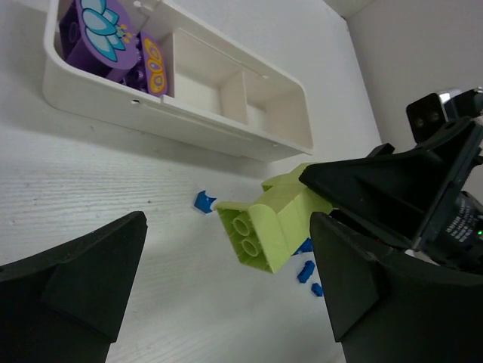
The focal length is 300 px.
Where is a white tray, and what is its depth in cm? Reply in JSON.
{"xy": [230, 103], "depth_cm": 32.6}
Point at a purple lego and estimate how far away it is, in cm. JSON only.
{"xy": [98, 38], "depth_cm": 18.9}
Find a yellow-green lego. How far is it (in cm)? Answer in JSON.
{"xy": [267, 230], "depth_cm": 17.7}
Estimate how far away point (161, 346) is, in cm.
22.4
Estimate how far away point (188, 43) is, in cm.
27.6
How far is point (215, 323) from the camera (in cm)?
26.3
